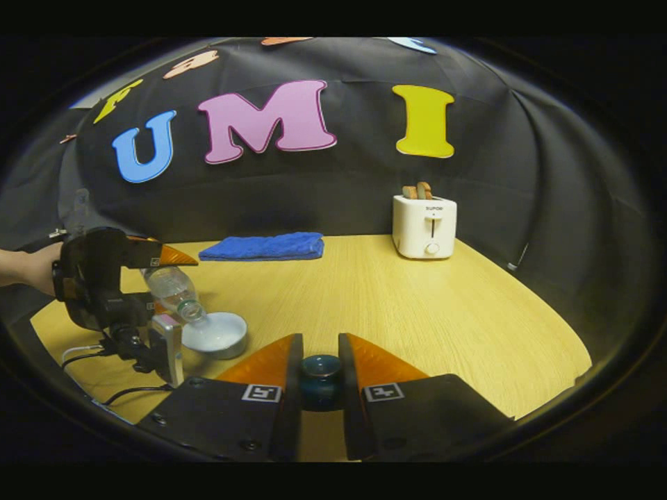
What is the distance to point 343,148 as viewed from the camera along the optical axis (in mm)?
498

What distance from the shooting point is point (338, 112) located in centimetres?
43.0

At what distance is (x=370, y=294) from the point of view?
1.100 ft

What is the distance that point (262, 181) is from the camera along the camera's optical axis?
1.807 feet

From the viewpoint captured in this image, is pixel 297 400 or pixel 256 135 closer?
pixel 297 400

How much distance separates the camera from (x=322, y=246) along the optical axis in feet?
1.852

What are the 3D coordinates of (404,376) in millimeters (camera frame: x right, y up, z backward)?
(35, -67, -78)

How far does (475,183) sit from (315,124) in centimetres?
52.4

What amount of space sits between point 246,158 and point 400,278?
52.8 cm

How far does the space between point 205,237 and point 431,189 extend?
0.783 m

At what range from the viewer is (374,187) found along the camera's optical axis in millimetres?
567

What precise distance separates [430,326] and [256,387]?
25.1 cm

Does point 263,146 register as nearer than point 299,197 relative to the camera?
Yes

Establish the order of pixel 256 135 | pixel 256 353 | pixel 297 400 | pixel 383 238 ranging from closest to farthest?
1. pixel 297 400
2. pixel 256 353
3. pixel 256 135
4. pixel 383 238

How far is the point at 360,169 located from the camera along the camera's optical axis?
53.6 centimetres

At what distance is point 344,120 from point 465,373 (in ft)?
2.052

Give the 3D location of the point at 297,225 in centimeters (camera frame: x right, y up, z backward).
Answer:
(-11.0, 8.7, -63.8)

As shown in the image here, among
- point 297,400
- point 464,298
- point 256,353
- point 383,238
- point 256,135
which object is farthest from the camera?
point 383,238

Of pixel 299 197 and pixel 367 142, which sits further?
pixel 299 197

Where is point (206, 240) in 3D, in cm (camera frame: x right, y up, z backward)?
(-46.3, 4.9, -67.0)

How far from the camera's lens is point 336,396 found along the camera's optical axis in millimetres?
85

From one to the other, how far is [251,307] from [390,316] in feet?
0.709

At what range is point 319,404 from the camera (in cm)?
8.2
